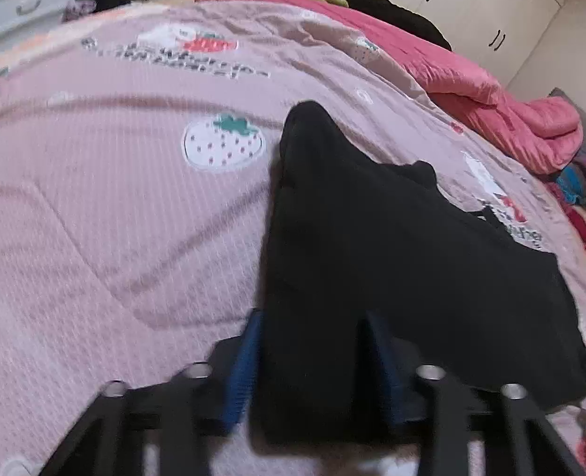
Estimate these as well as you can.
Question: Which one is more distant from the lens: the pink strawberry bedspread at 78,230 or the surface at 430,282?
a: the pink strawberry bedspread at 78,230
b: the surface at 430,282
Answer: b

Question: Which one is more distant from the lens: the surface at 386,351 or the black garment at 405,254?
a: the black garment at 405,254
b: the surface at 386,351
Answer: a

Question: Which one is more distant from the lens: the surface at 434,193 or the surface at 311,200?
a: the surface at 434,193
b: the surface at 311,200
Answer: a

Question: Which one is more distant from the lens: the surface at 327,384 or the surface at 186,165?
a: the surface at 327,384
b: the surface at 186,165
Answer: b

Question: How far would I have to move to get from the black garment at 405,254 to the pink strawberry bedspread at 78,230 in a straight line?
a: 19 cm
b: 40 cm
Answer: a

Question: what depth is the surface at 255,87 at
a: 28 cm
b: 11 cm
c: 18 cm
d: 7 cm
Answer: a

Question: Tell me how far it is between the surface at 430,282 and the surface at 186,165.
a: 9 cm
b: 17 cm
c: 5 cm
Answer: b

